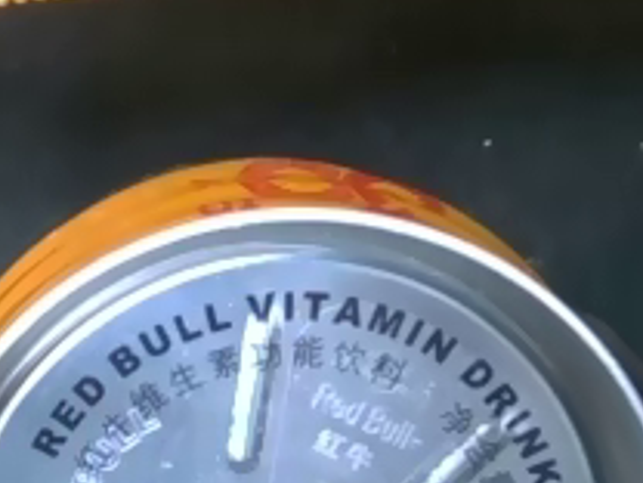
Looking through the camera, point (474, 472) is about 3 in away.
Looking through the camera, point (332, 224) is about 3 in away.
From where the picture was taken, point (242, 326) is about 3 in away.
distance from point (533, 469) to point (26, 317) is roughly 2 in
The distance between the camera and point (406, 407) comes out to 3 in.
From where the picture was taken, point (533, 469) is about 4 in away.
Point (251, 51) lies at roughly 6 in from the camera.
The range from the camera to point (26, 317) is 3 in.
